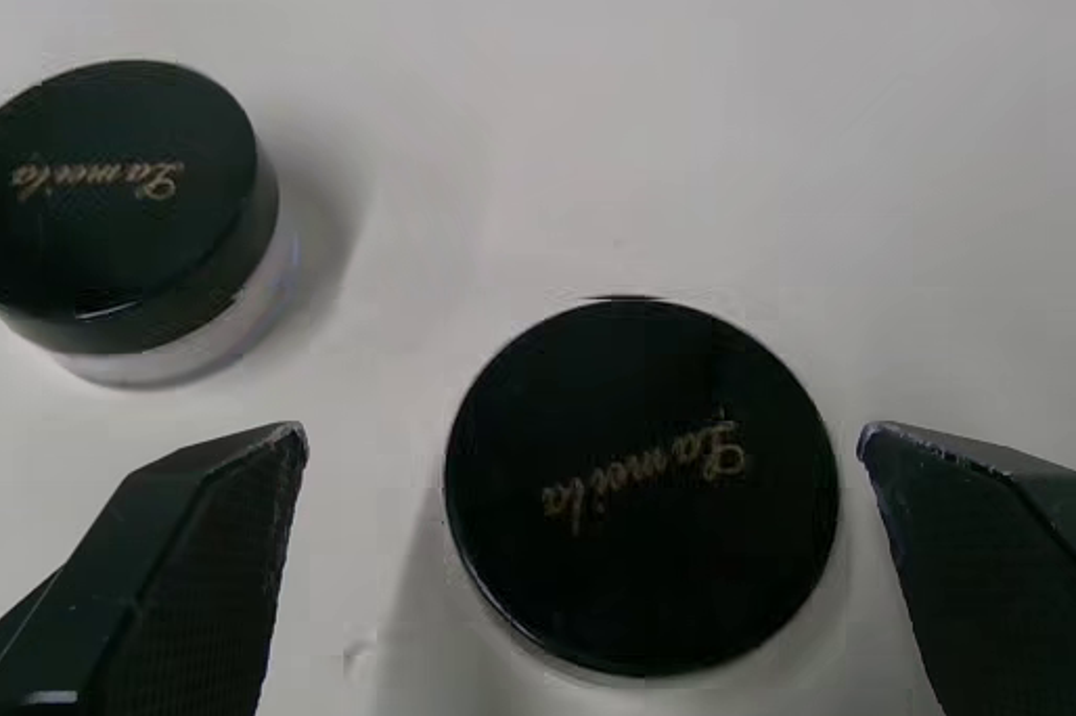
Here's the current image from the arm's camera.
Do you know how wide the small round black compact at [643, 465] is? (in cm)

About 5.0 cm.

